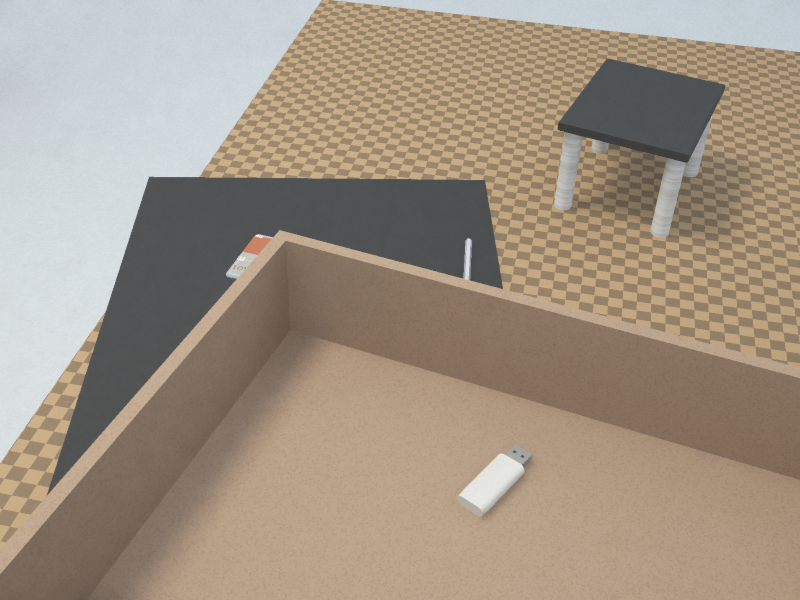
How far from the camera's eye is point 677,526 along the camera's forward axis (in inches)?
21.02

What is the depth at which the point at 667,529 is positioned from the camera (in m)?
0.532

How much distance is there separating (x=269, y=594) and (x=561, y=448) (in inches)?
7.40

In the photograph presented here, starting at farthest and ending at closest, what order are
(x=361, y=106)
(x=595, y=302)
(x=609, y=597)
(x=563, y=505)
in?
(x=361, y=106) → (x=595, y=302) → (x=563, y=505) → (x=609, y=597)

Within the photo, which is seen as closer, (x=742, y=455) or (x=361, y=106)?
(x=742, y=455)

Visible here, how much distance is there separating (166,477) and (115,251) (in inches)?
49.52

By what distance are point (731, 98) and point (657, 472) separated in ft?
1.619

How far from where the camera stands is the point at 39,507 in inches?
17.44

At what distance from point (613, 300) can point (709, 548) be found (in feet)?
0.700

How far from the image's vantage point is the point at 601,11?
258.5 cm

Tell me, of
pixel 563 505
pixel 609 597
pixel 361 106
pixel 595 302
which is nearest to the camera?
pixel 609 597

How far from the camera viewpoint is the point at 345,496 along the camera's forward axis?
1.784 feet

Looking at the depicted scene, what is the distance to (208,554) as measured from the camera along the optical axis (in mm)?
512

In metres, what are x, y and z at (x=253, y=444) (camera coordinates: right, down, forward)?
(-0.084, 0.083, 0.572)

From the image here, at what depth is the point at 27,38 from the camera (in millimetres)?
2371

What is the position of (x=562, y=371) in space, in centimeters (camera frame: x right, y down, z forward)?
(9.5, 4.2, 58.2)

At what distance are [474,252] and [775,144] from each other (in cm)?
32.2

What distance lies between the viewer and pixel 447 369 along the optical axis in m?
0.617

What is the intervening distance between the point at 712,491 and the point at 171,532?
296 millimetres

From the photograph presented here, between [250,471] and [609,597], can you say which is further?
[250,471]

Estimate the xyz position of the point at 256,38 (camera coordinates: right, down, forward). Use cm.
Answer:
(-34.7, -63.3, 240.4)

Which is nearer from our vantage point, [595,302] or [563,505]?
[563,505]

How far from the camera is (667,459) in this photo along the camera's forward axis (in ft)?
1.873
